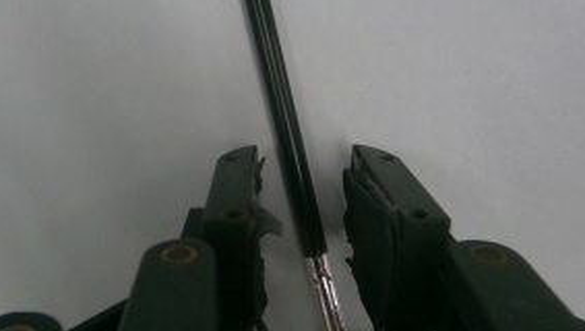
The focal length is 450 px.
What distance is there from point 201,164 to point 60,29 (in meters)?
0.046

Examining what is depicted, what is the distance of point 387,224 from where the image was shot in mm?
74

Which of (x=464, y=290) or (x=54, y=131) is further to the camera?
(x=54, y=131)

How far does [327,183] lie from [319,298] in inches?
1.15

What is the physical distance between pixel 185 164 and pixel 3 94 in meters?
0.047

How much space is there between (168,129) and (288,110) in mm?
29

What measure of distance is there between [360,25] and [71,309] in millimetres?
100

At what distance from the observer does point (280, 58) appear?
107mm

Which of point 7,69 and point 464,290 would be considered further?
point 7,69

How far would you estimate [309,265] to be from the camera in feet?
0.370

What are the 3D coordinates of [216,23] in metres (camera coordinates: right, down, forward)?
(-0.018, -0.034, 0.106)

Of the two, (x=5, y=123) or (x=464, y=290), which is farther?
(x=5, y=123)

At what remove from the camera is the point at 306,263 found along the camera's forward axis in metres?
0.113

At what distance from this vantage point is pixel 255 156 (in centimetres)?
10.6

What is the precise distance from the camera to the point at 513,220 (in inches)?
4.58

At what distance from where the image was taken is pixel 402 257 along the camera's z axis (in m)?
0.072

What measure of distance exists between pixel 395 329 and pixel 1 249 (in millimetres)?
95

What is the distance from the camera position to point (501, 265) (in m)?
0.066

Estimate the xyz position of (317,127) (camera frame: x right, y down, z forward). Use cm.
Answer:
(0.6, -0.9, 11.0)

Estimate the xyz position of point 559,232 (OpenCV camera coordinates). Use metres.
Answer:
(0.067, 0.017, 0.117)

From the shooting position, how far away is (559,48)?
11.3 cm
